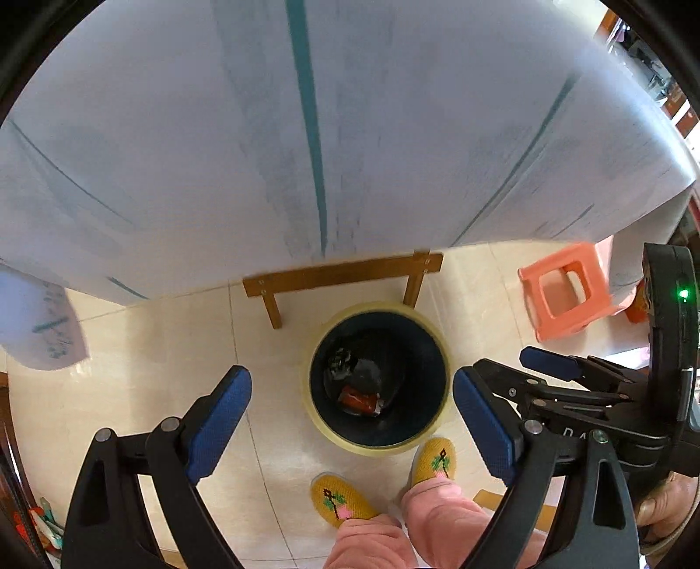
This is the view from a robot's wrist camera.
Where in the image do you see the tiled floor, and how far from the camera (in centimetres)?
<153, 350>, 57.4 cm
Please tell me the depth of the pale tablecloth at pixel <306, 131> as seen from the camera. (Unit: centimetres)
7.1
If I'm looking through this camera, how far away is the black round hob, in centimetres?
not visible
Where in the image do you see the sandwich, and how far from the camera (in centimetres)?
not found
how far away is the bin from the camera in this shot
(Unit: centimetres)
35.0
